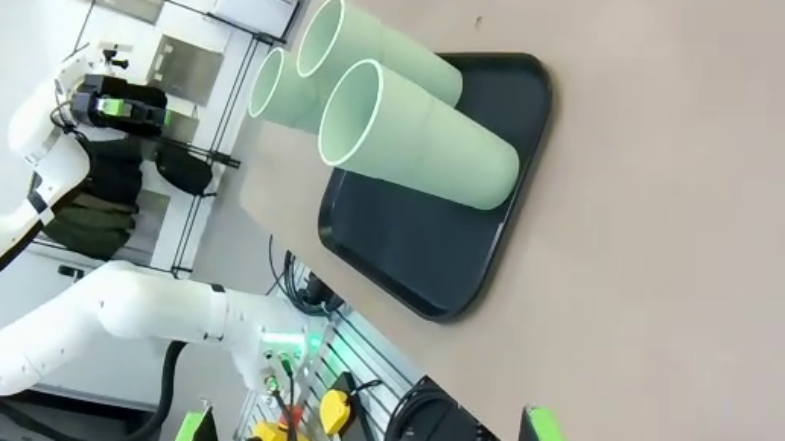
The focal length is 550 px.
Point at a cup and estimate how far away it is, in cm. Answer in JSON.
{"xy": [385, 130], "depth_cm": 37.9}
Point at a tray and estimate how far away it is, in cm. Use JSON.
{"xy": [422, 247], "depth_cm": 55.4}
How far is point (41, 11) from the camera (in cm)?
322.5
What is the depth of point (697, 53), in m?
0.33
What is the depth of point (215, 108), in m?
4.11
